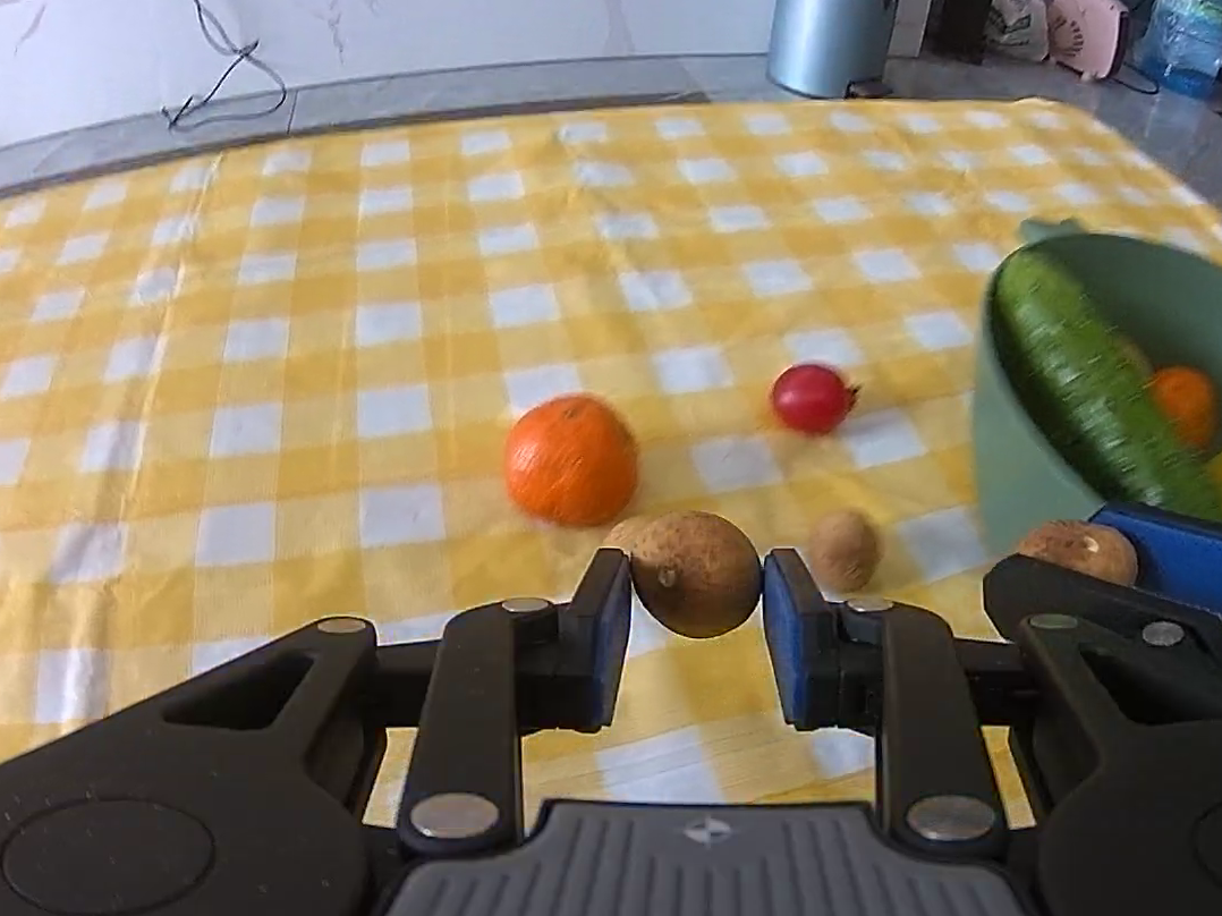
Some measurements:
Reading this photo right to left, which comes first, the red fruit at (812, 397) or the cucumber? the cucumber
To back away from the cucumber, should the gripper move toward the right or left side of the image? left
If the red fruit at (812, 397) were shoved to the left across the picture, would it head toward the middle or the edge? the middle
